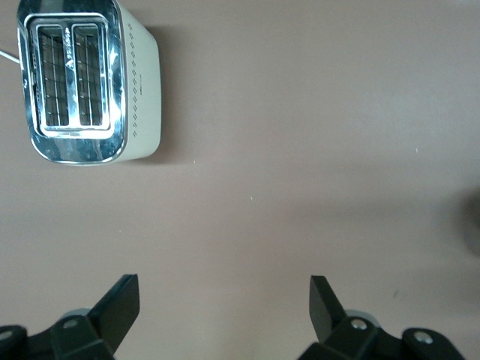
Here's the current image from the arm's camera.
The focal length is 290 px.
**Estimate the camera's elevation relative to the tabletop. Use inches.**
23.5 inches

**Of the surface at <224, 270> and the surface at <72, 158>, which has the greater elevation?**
The surface at <72, 158>

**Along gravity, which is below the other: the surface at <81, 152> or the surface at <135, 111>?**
The surface at <135, 111>

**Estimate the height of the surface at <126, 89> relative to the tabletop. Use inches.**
6.7 inches

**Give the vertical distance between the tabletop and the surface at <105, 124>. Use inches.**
6.9 inches

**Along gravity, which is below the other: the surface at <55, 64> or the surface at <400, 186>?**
The surface at <400, 186>

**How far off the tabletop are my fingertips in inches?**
17.5 inches

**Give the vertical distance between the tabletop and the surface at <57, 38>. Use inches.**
6.1 inches

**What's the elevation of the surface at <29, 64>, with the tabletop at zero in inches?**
7.0 inches

